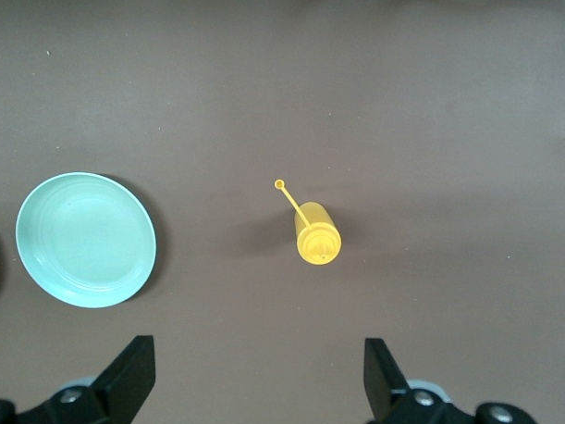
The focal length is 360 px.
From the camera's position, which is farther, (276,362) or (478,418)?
(276,362)

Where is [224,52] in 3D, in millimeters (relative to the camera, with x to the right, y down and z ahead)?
(-78, -215, 483)

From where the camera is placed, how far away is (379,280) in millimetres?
538

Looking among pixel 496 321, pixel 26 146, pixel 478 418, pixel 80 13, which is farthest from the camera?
pixel 496 321

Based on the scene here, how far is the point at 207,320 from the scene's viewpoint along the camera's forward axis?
555 mm

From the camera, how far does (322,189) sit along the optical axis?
0.515m

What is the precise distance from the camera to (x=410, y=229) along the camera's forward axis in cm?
52.3

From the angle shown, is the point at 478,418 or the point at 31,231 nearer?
the point at 478,418

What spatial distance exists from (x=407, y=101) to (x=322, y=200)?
180 millimetres

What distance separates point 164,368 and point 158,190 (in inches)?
11.35

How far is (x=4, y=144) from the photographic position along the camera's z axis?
50.9 centimetres

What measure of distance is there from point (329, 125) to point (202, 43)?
204 millimetres

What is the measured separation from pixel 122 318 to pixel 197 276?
140 millimetres

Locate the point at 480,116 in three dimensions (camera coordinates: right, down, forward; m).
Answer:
(0.276, -0.134, 0.494)

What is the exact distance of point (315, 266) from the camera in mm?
536

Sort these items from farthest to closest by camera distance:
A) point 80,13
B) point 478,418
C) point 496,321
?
1. point 496,321
2. point 80,13
3. point 478,418

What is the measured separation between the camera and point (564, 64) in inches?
18.93

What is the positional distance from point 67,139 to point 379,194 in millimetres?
452

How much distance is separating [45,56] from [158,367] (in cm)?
48.5

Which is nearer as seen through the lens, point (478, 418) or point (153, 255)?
point (478, 418)

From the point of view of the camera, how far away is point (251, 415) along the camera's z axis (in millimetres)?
585

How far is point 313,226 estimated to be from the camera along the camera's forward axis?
1.269 feet

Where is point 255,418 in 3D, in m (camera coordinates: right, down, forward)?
(-0.044, 0.343, 0.586)
